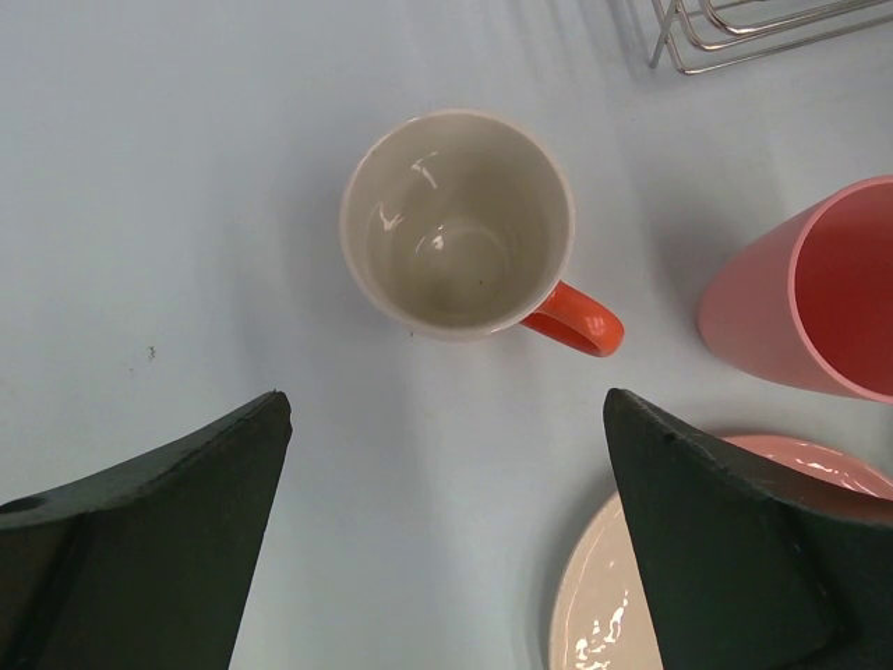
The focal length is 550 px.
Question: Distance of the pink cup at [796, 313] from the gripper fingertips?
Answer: around 12.5 centimetres

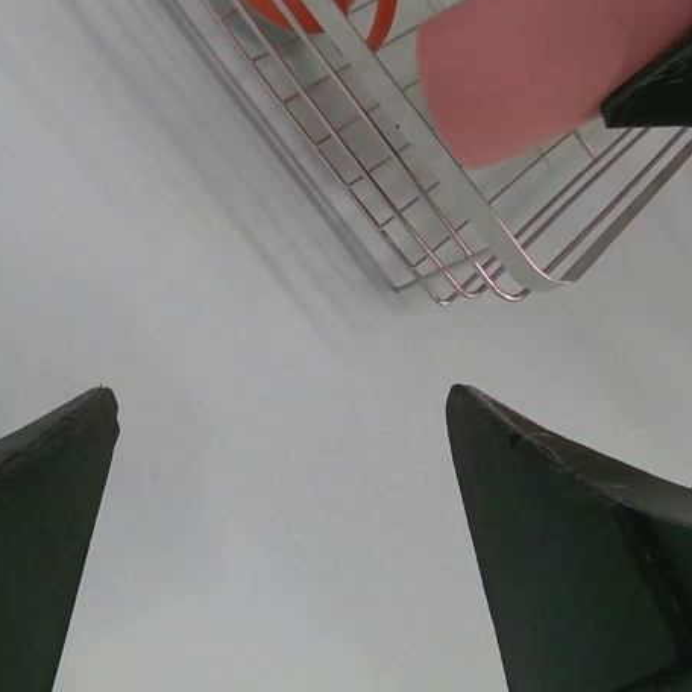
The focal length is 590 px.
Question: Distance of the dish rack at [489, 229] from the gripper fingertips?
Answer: around 15.4 centimetres

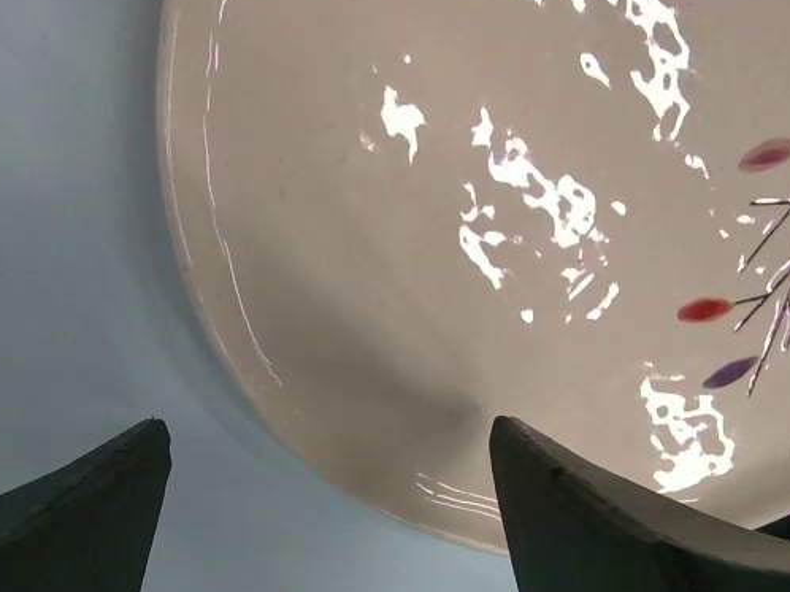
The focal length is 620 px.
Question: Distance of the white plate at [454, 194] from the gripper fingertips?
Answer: around 6.3 centimetres

